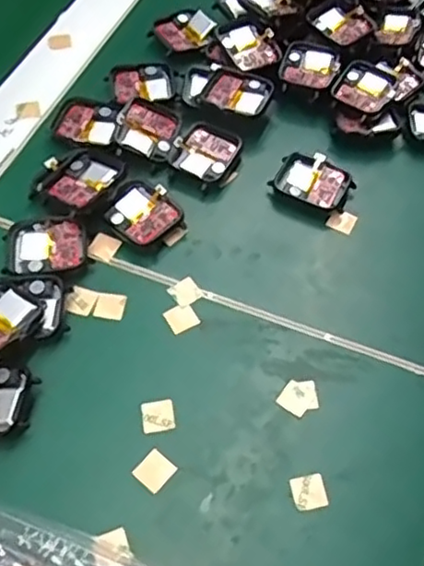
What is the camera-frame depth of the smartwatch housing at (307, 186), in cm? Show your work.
Opposite edges: (281, 161), (347, 199)
Physical size across the view: about 4.7 cm
Apparent size = sqrt((347 - 281)^2 + (199 - 161)^2) = 76 px
Focal length: about 650 px
Distance from the camera = focal length * physical size / apparent size = 650 * 4.7 / 76 = 40.2 cm
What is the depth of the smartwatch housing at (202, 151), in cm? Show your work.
Opposite edges: (176, 142), (236, 168)
Physical size across the view: about 4.1 cm
Apparent size = sqrt((236 - 176)^2 + (168 - 142)^2) = 65 px
Distance from the camera = focal length * physical size / apparent size = 650 * 4.1 / 65 = 41.0 cm
